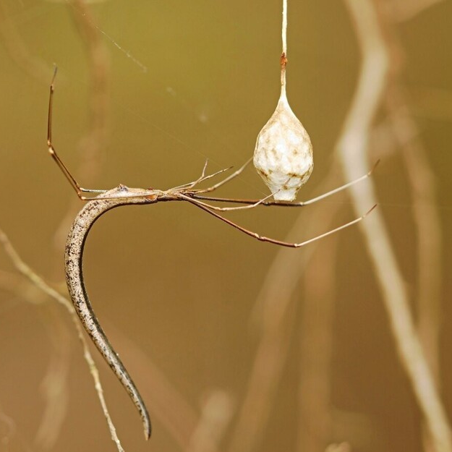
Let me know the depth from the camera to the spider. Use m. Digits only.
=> 0.061
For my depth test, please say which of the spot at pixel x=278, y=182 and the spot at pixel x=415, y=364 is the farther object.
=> spot at pixel x=415, y=364
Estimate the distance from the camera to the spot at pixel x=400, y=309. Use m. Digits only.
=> 0.081
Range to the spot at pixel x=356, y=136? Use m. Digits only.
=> 0.085
